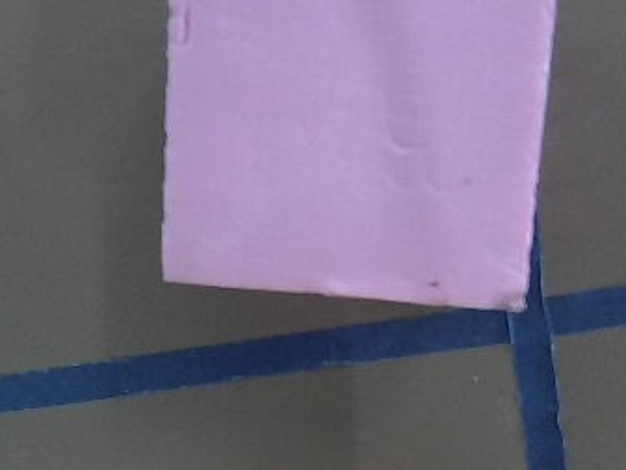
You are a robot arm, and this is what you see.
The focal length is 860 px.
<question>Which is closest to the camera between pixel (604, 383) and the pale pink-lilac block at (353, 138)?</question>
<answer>The pale pink-lilac block at (353, 138)</answer>
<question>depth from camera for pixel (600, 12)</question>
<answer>About 19.7 cm</answer>
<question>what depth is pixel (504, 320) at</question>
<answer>About 20.5 cm</answer>
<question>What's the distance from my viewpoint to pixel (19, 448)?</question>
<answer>About 21.4 cm</answer>
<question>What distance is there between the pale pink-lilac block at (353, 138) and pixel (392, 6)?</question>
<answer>About 2.2 cm</answer>
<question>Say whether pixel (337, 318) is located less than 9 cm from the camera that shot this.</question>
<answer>No</answer>
